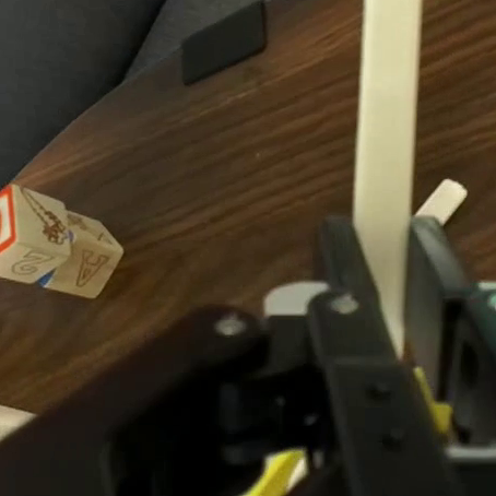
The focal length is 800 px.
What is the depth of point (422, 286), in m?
0.15
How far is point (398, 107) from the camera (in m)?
0.16
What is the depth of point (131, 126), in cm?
40.6
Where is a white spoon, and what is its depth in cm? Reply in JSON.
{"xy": [388, 136], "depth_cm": 16.0}
